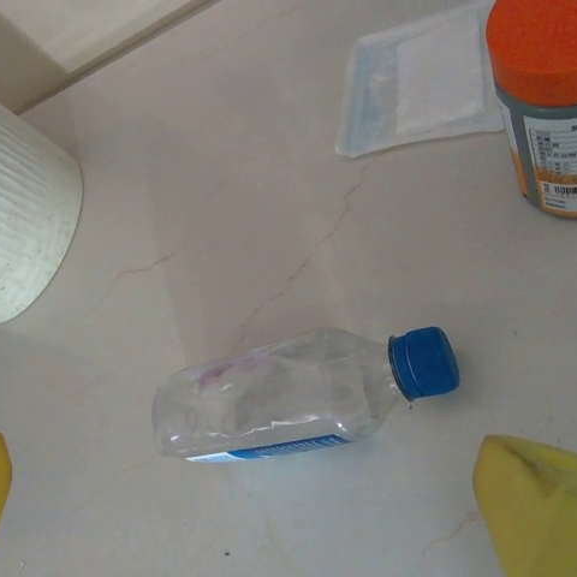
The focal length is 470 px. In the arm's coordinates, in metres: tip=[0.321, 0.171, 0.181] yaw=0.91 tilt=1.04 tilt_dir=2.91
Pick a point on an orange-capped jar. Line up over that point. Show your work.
Orange-capped jar: pixel (560, 102)
Spot straight below the gripper: (448, 485)
Error right in the image ≈ 0.077 m
Error up in the image ≈ 0.114 m
Image right, in the arm's axes = (cos(yaw), sin(yaw)) = (cos(0.91), sin(0.91)) = (0.614, 0.790)
Image up, in the arm's axes = (-sin(yaw), cos(yaw)) = (-0.790, 0.614)
Move = error right · image right + error up · image up = 0.077 · (0.614, 0.790) + 0.114 · (-0.790, 0.614) = (-0.043, 0.131) m
Goal = tip + move = (0.321, 0.171) + (-0.043, 0.131) = (0.278, 0.302) m
Length of the move = √((-0.043)² + 0.131²) = 0.138 m
Lined up before moving (within 0.02 m)? 0.138 ≥ 0.02, so no
